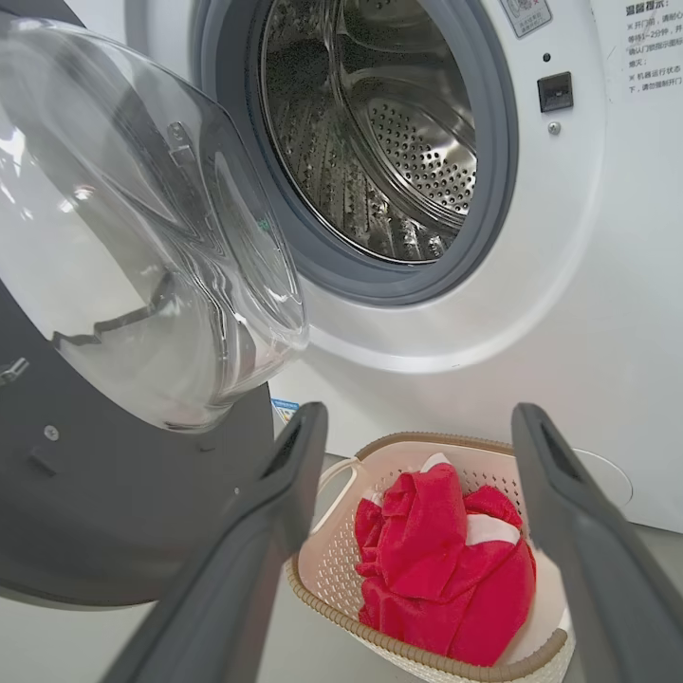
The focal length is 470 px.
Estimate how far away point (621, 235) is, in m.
0.34
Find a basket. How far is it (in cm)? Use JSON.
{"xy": [323, 577], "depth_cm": 49.6}
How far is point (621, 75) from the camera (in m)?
0.28
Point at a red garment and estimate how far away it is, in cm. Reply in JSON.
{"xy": [449, 563], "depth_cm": 44.9}
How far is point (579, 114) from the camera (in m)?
0.32
